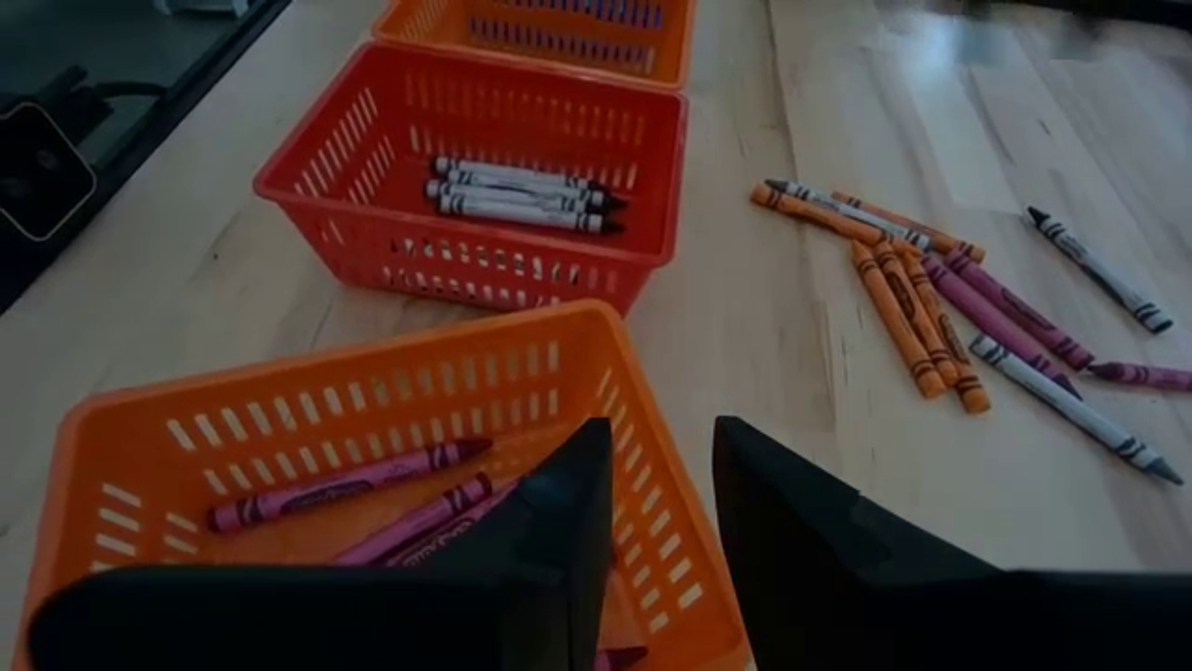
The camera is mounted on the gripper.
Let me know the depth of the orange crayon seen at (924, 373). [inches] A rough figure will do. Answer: 10 inches
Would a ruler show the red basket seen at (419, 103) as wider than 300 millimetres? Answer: Nope
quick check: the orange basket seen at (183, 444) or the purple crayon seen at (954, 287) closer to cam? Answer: The orange basket
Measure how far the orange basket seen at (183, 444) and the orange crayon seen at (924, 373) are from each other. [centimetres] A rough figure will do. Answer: 28 centimetres
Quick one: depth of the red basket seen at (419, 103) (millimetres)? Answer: 297 millimetres
